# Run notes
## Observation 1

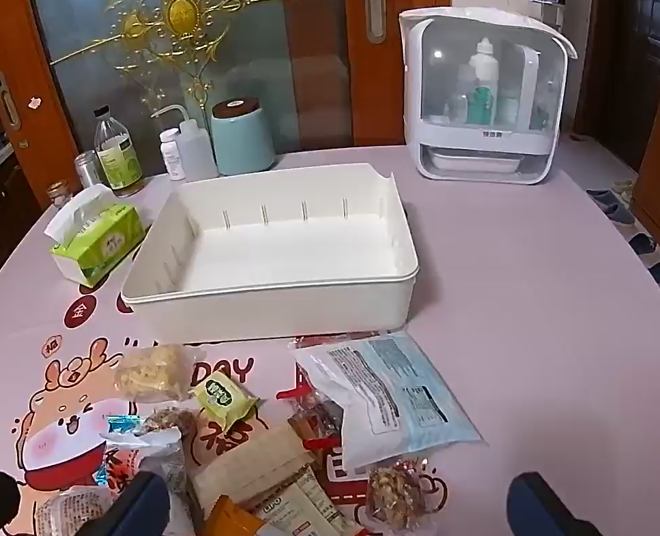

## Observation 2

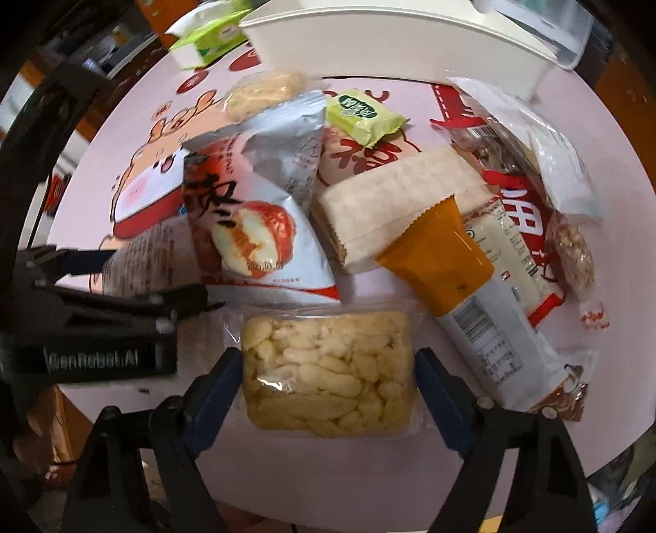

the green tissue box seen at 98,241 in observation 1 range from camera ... 55.8 cm
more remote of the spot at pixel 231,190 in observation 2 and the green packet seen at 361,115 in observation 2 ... the green packet seen at 361,115 in observation 2
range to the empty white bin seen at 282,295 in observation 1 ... 40.7 cm
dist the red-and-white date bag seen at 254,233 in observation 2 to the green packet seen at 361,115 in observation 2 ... 12.6 cm
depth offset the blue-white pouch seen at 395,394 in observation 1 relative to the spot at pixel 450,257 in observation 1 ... -21.0 cm
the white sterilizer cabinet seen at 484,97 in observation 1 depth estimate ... 61.8 cm
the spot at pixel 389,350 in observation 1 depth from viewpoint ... 39.4 cm
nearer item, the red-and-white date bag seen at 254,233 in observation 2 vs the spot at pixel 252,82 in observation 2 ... the red-and-white date bag seen at 254,233 in observation 2
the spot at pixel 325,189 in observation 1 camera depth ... 60.0 cm
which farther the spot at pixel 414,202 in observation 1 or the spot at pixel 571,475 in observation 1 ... the spot at pixel 414,202 in observation 1
